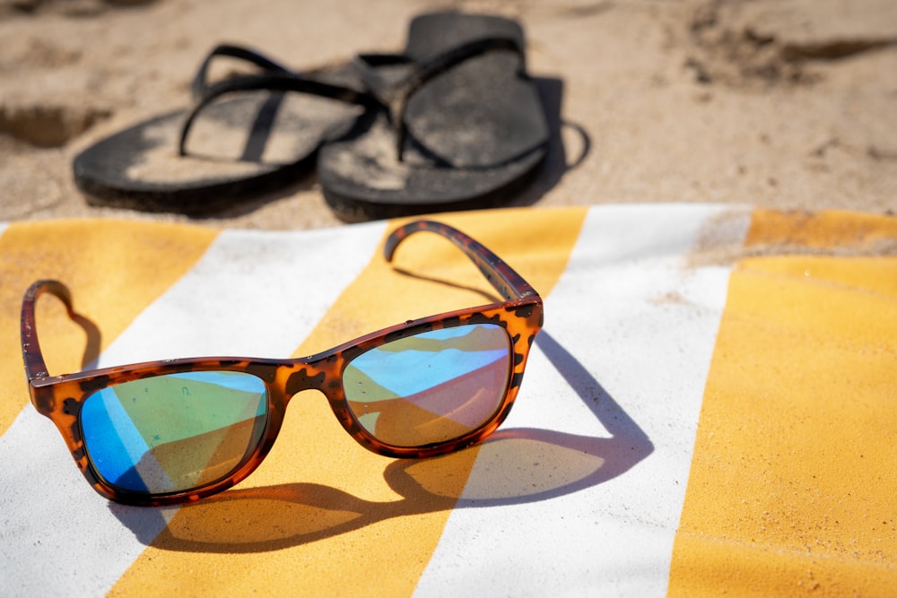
Going straight from the spot at pixel (625, 381) to the tortoiseshell sunglasses frame located at (287, 374) covers 4.6 inches.
Measured from the camera, the tortoiseshell sunglasses frame is 11.8 inches away.
The black flip flop located at (222, 139) lies at roughly 22.0 inches from the camera.
